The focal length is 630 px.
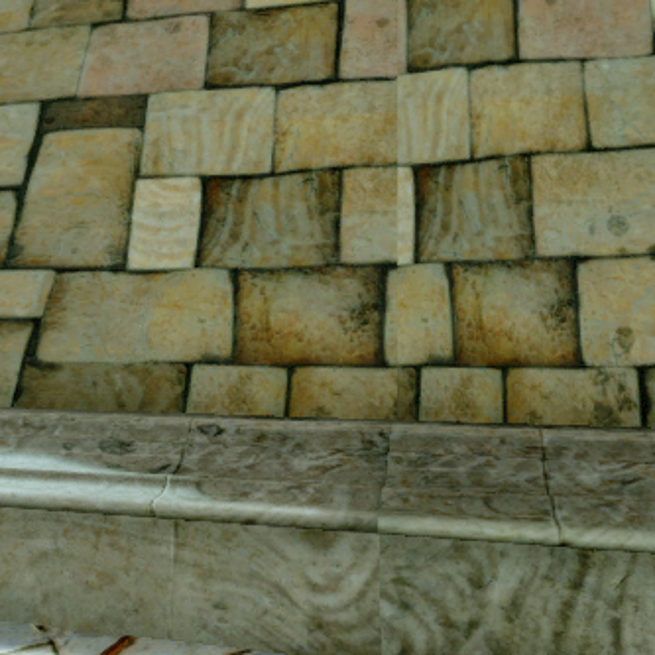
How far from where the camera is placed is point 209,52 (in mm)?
2195

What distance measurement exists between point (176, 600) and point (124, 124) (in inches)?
61.1

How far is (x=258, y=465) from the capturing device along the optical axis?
5.85 feet

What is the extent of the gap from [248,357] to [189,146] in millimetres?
778

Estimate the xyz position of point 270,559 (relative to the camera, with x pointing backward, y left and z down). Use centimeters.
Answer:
(-164, 14, 54)

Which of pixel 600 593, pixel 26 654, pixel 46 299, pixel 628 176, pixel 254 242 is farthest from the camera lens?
pixel 46 299

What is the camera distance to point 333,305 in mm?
1974

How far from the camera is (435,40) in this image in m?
1.99

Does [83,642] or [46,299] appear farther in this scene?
[46,299]

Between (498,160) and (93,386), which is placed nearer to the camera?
(498,160)

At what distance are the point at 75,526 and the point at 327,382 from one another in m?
0.76

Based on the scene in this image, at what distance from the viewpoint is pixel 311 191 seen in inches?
80.1

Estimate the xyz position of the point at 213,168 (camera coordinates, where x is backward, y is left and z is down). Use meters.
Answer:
(-2.13, 0.40, -0.56)

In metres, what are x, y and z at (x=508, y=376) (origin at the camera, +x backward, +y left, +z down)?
(-1.83, -0.52, 0.13)

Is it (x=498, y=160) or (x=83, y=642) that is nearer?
(x=83, y=642)

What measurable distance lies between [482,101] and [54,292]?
160 centimetres

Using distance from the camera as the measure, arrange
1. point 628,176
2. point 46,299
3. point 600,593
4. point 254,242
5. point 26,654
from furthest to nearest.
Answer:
point 46,299
point 254,242
point 628,176
point 26,654
point 600,593

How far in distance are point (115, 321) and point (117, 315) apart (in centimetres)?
2

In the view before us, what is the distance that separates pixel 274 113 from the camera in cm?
210

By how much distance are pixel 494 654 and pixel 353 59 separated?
173 cm

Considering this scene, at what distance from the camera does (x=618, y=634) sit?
1.45 m

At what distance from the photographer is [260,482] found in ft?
5.55

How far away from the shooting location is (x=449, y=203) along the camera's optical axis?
192 cm
